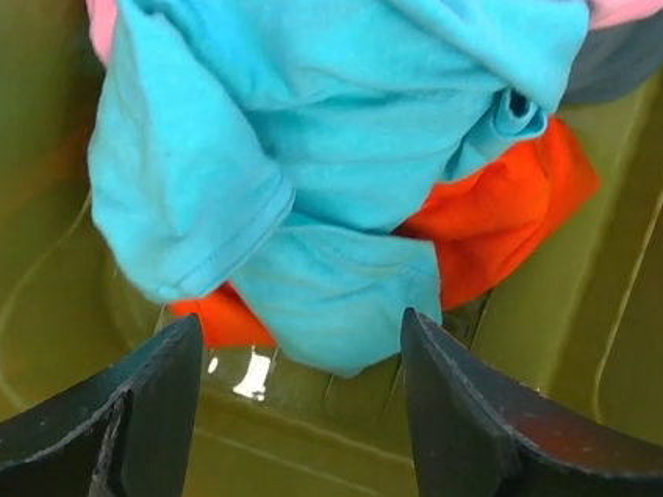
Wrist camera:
Can you tell me which is farther away, the spot at pixel (179,213) or the spot at pixel (646,88)? Use a full sentence. Answer: Between the spot at pixel (179,213) and the spot at pixel (646,88), the greater distance from the camera belongs to the spot at pixel (646,88).
Which is closest to the camera between the spot at pixel (17,146) and the spot at pixel (537,407)? Use a full sentence. Answer: In this photo, of the spot at pixel (17,146) and the spot at pixel (537,407), the one closer to the camera is the spot at pixel (537,407).
Which sits closer to the camera, the spot at pixel (354,439) or the spot at pixel (283,35), in this frame? Use a full sentence. Answer: In the comparison between the spot at pixel (354,439) and the spot at pixel (283,35), the closer to the camera is the spot at pixel (283,35).
Please report the distance between the lens and the spot at pixel (599,269). (in cm) Roughly is fine. Use a full sentence. Answer: The camera sees the spot at pixel (599,269) at a depth of 31 cm.
Calculate the distance from the spot at pixel (283,35) to the spot at pixel (537,407). (in cm) Roughly is fine. Use a full sentence. Answer: The actual distance between the spot at pixel (283,35) and the spot at pixel (537,407) is close to 13 cm.
